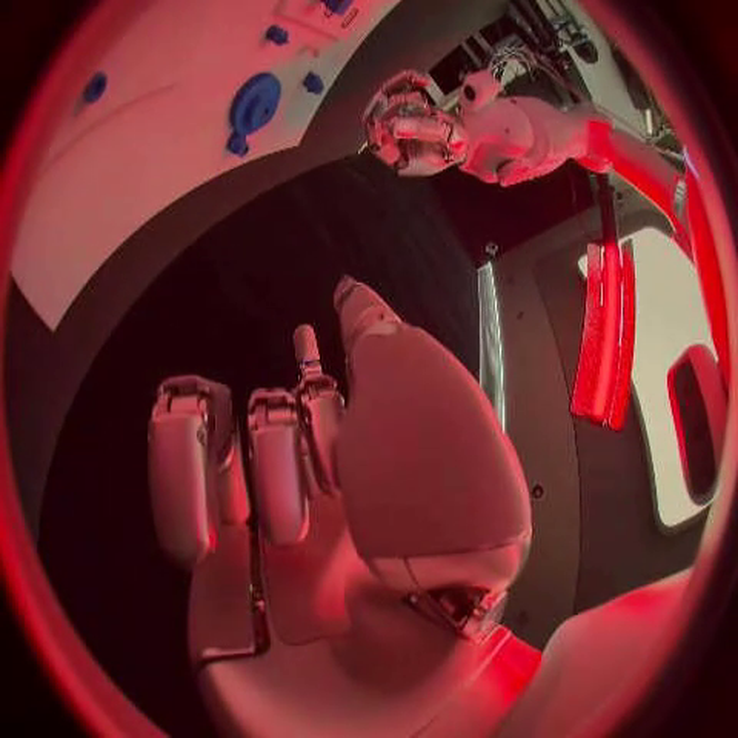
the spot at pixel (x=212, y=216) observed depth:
22.8 cm
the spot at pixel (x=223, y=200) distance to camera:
22.5 cm
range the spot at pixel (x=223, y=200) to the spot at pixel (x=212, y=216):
2.5 cm
